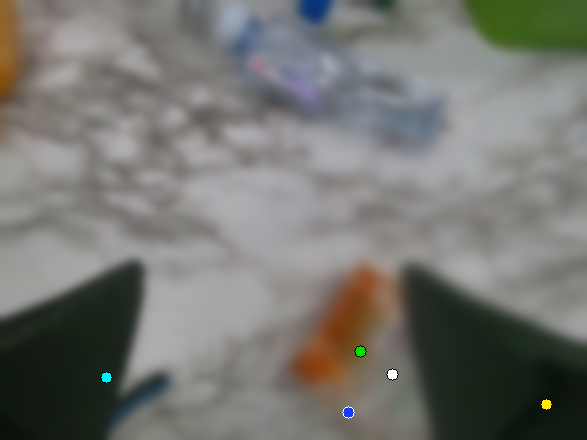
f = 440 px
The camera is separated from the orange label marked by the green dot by 259 mm.
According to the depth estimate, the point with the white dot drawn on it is 258 mm from the camera.
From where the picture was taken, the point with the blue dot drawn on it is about 250 mm away.
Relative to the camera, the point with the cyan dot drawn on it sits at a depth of 117 mm.
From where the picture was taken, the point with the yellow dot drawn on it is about 65 mm away.
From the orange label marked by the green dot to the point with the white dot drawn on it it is 23 mm.
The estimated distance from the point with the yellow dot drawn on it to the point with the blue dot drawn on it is 203 mm.
